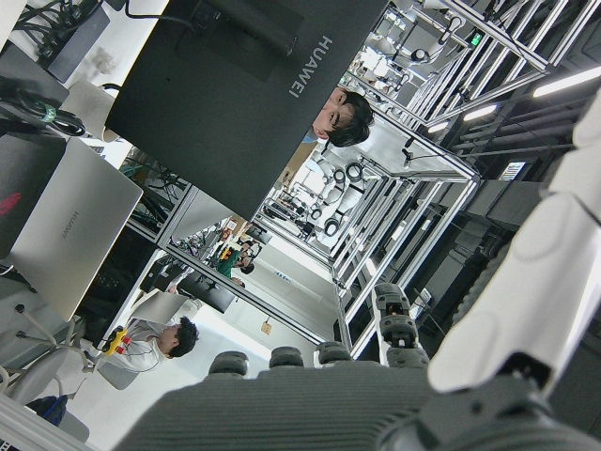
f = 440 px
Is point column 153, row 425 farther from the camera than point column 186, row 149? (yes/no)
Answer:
No.
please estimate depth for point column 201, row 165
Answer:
~0.728 meters.
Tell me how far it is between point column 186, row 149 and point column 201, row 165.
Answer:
~0.038 meters.
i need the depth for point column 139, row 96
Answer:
~0.741 meters.
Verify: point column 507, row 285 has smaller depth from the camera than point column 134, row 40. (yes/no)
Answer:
Yes.
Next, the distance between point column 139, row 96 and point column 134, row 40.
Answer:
~0.245 meters.
